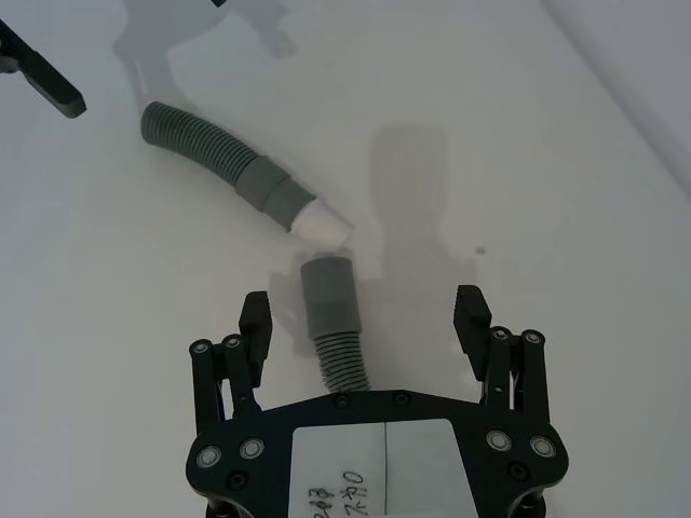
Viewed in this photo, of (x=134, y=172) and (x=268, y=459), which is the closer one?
(x=268, y=459)

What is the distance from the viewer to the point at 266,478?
9.7cm

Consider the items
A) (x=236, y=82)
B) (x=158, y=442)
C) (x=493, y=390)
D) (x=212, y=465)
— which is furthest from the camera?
(x=236, y=82)

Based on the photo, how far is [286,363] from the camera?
0.721ft

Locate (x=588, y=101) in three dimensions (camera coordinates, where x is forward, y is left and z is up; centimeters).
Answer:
(26.8, -15.4, 10.0)

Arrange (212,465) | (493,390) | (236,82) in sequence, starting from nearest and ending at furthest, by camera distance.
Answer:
(212,465) < (493,390) < (236,82)

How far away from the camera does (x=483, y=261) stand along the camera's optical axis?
0.791 ft

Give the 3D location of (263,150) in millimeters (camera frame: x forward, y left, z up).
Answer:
(252, 50, 64)

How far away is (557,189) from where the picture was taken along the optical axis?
25.3cm

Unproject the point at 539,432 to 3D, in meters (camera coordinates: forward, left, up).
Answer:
(0.107, -0.049, -0.044)

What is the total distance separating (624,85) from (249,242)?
256mm

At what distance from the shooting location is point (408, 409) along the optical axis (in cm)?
11.3

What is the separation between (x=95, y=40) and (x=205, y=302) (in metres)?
0.186

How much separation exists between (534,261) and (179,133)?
0.212 m

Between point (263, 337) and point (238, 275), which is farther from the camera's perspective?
point (238, 275)

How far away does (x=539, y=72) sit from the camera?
0.896 ft

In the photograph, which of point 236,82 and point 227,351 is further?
point 236,82

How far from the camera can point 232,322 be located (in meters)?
0.224

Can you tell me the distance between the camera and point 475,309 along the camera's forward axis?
0.163 metres

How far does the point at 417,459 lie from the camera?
99mm

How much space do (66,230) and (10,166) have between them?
0.055m

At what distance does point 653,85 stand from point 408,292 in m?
0.204

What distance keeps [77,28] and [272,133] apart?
146 millimetres
